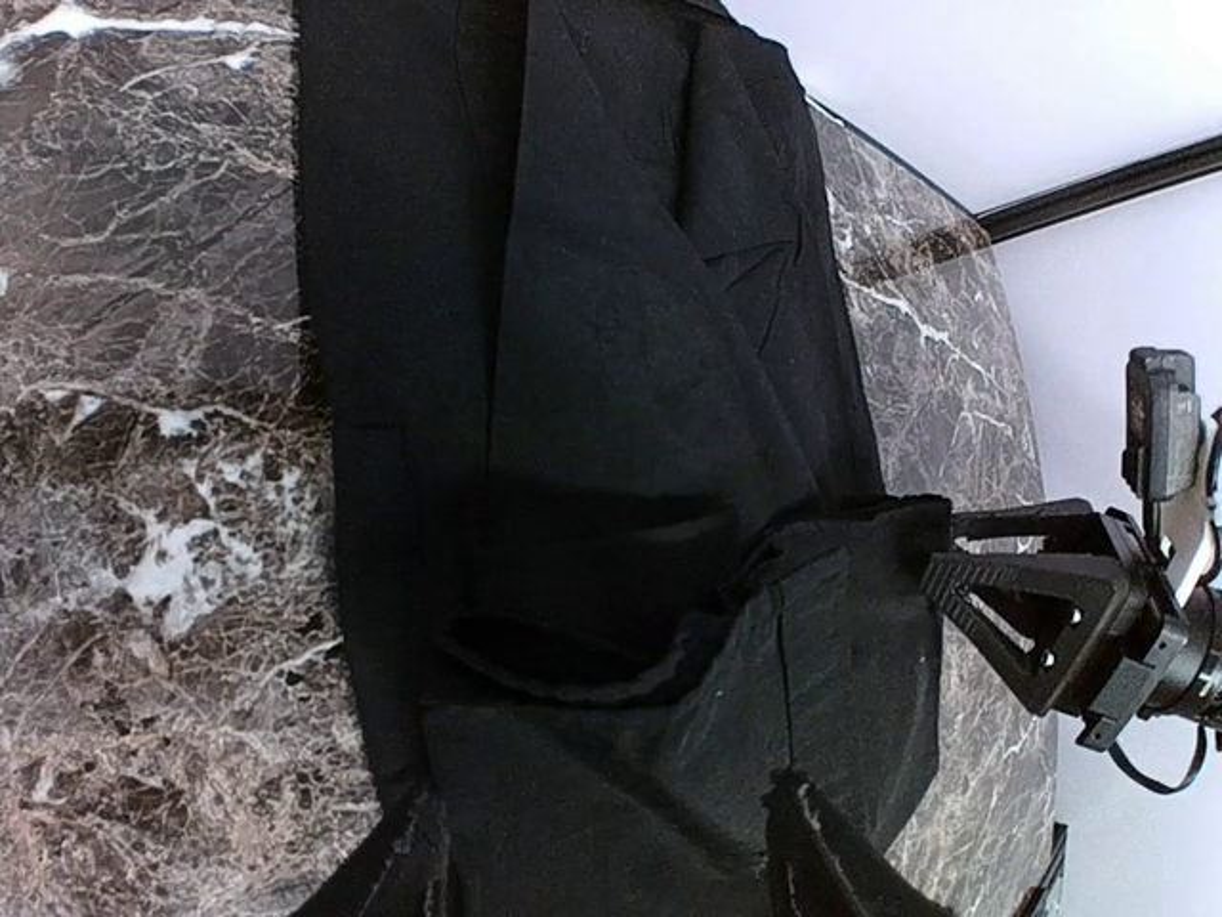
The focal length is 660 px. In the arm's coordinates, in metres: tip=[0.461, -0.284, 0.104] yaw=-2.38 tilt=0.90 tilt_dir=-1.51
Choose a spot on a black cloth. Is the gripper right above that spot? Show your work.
Black cloth: at (617, 526)
Spot straight below the gripper: (413, 732)
Error right in the image ≈ 0.055 m
Error up in the image ≈ 0.055 m
Image right, in the arm's axes = (cos(yaw), sin(yaw)) = (cos(-2.38), sin(-2.38)) = (-0.724, -0.690)
Image up, in the arm's axes = (-sin(yaw), cos(yaw)) = (0.690, -0.724)
Move = error right · image right + error up · image up = 0.055 · (-0.724, -0.690) + 0.055 · (0.690, -0.724) = (-0.002, -0.078) m
New position = tip + move = (0.461, -0.284) + (-0.002, -0.078) = (0.459, -0.362) m
Length of the move = √((-0.002)² + (-0.078)²) = 0.078 m
Lined up (within 0.02 m)? 0.078 ≥ 0.02, so no
